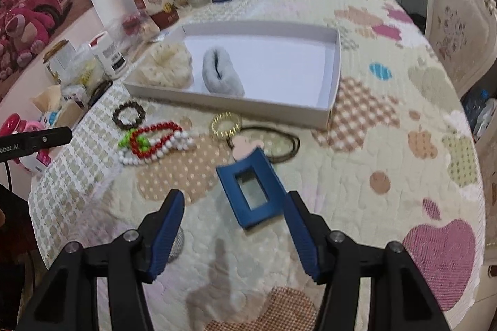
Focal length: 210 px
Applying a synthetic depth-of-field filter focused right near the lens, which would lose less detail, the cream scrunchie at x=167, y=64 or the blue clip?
the blue clip
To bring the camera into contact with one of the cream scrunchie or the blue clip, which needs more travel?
the cream scrunchie
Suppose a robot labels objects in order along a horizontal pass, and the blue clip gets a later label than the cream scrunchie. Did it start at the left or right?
left
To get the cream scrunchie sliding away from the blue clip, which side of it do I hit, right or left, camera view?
right
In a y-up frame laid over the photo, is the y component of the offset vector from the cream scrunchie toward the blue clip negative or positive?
negative
